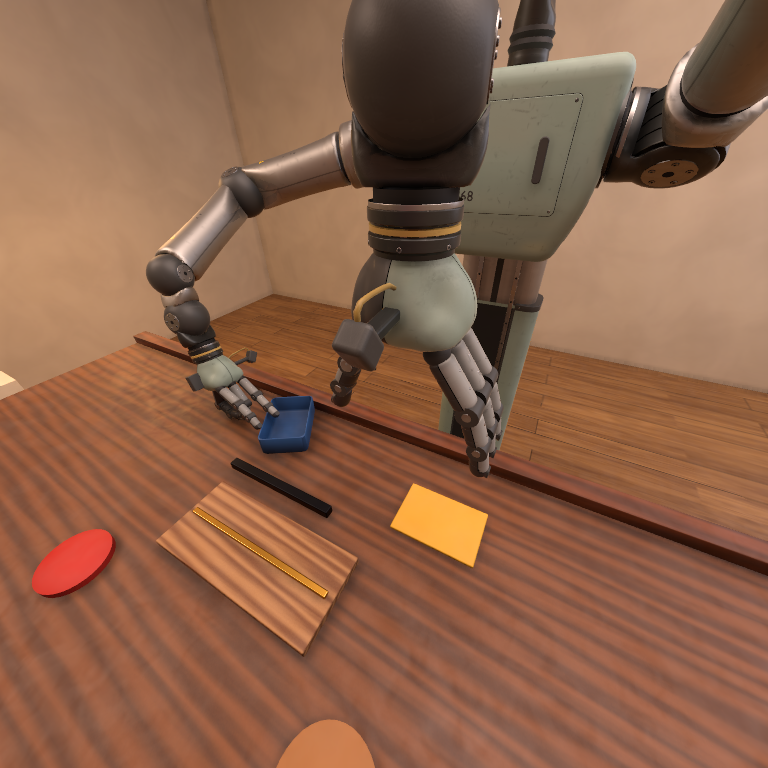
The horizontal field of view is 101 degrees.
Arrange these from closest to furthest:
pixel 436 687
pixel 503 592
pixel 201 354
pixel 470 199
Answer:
pixel 436 687, pixel 503 592, pixel 470 199, pixel 201 354

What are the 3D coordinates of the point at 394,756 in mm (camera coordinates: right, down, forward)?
(10, 358, 301)

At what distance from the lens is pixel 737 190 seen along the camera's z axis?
63.11 inches

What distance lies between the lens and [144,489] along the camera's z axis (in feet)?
1.815

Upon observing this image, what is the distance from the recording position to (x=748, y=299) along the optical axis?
5.879 ft

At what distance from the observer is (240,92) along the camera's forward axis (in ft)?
8.401

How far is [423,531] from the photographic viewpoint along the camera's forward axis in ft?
1.561

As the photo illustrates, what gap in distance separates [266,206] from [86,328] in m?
2.355

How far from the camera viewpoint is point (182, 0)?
86.68 inches

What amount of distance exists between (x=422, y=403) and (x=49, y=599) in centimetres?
169.3

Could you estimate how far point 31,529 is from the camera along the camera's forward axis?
19.54 inches

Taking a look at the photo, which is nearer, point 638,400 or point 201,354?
point 201,354

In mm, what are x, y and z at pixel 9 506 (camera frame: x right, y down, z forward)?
(-634, 207, 530)

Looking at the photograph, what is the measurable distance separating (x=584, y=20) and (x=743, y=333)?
192.1 cm

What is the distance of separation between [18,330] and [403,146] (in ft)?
9.412

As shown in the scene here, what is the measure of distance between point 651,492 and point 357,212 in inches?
105.71

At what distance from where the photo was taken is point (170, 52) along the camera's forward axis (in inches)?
87.36

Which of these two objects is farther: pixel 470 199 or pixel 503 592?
pixel 470 199

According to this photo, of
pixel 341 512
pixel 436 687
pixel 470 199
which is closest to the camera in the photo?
pixel 436 687

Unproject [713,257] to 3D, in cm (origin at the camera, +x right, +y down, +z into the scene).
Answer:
(186.0, -71.4, 177.0)

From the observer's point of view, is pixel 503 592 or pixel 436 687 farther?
pixel 503 592

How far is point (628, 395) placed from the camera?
1.984 m

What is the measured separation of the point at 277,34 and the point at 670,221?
287.0 cm
